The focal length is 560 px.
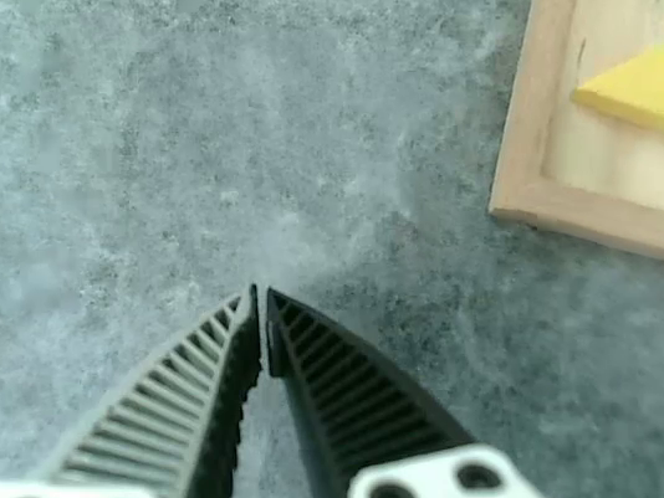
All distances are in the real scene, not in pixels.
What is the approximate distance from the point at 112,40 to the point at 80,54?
0.011m

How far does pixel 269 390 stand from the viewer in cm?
14.8

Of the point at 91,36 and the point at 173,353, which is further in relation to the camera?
the point at 91,36

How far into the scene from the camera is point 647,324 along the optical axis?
0.153 meters

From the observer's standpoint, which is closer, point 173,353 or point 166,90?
point 173,353

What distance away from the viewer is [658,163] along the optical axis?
0.159m

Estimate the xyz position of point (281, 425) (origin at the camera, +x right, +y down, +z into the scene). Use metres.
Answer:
(-0.013, 0.046, 0.147)

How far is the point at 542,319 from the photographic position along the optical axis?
0.153m

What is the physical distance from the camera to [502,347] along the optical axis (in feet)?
0.497

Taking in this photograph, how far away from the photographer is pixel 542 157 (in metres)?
0.158

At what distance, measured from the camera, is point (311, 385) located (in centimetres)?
10.0

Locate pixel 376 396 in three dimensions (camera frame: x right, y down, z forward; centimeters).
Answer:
(0.7, 2.5, 9.6)

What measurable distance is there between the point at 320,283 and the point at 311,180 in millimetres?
30

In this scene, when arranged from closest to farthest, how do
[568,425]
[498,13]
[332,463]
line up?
[332,463], [568,425], [498,13]

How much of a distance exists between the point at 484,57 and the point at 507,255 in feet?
0.196

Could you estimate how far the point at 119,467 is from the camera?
0.260 ft

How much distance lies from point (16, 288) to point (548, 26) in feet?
0.546

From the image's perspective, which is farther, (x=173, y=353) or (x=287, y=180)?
(x=287, y=180)

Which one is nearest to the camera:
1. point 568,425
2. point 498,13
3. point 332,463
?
point 332,463

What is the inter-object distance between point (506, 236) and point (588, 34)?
6.6cm

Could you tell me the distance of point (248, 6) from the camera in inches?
6.69

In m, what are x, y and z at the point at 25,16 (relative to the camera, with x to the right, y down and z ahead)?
(-0.094, -0.071, 0.168)

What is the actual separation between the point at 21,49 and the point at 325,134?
0.316ft
